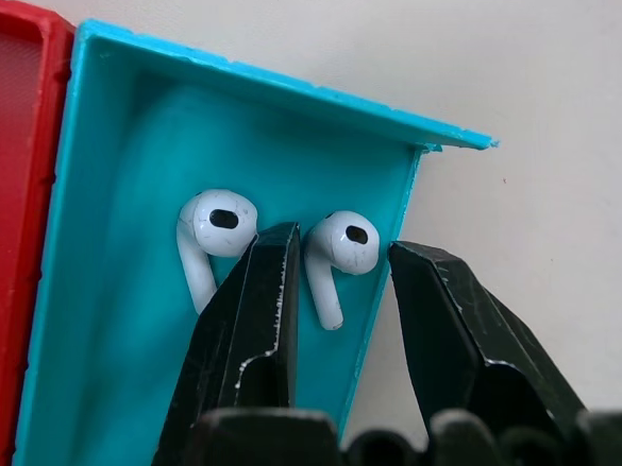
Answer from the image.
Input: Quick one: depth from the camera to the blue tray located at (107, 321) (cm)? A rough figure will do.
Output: It's 10 cm away.
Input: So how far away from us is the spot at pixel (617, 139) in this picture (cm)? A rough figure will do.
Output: 12 cm or so.
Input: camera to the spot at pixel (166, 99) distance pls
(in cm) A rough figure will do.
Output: Maybe 9 cm.
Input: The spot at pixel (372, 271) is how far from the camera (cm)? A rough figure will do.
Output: The spot at pixel (372, 271) sits about 11 cm away.
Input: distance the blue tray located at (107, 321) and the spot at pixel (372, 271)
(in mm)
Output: Best guess: 66 mm.
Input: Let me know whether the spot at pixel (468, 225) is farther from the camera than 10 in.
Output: nope
